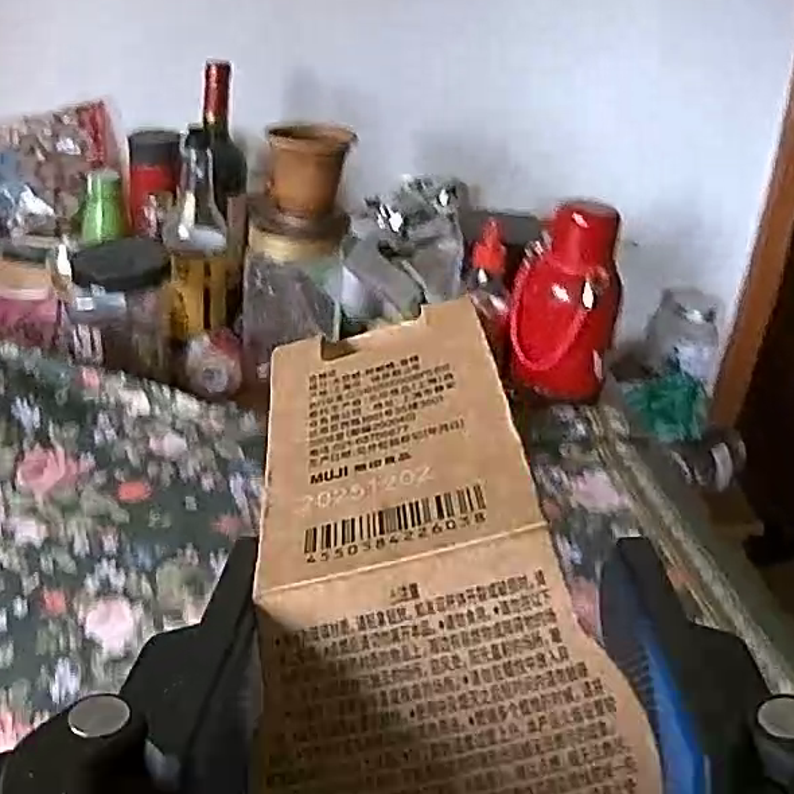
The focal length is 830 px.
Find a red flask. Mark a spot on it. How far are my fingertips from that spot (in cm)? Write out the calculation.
Where the fingertips would meet: pixel (444, 568), depth ~ 13.1 cm
Red flask: pixel (567, 295), depth ~ 74.7 cm
Forward = object depth - fingertip depth = 74.7 - 13.1 = 61.6 cm
Right of the fingertips ~ 11.0 cm
Down from the fingertips ~ -8.6 cm
Straight-line distance = sqrt(forward**2 + right**2 + down**2) = sqrt(61.6**2 + 11.0**2 + (-8.6)**2) = 63.2 cm
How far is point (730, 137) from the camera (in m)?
1.08
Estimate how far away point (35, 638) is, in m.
0.46
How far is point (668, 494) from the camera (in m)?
0.69
